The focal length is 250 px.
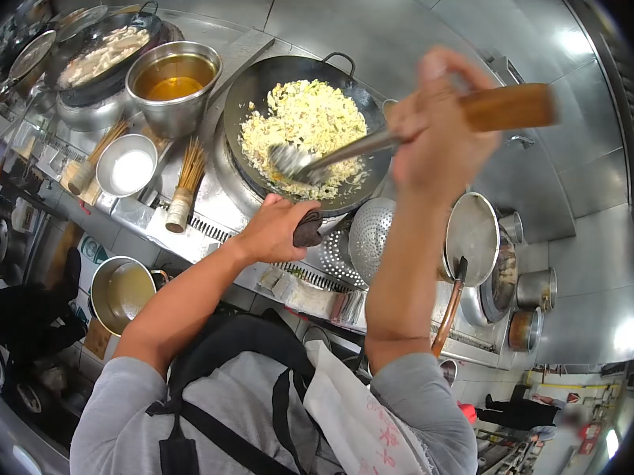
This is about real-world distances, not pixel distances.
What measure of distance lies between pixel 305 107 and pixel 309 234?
42.9cm

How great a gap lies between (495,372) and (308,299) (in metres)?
2.957

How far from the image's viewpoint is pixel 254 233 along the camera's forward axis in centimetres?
38.4

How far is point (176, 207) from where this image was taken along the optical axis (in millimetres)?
500

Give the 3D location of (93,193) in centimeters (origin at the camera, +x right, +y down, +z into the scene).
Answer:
(-59.8, -12.5, 44.2)

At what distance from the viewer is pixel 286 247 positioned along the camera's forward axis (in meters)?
0.398

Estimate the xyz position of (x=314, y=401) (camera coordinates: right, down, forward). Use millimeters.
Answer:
(0, 146, 183)

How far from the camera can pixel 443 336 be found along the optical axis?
56.5cm

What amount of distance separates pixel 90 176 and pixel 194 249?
378 mm

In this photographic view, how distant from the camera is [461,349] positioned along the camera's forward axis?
0.826 metres

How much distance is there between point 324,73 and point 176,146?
0.500 m

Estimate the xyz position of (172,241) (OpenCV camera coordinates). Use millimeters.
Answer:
(-354, 7, 524)

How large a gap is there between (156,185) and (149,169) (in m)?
0.105

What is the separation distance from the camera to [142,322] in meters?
0.250

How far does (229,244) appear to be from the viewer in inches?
14.85

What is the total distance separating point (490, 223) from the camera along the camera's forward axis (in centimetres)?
69.5

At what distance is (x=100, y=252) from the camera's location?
1.014 metres
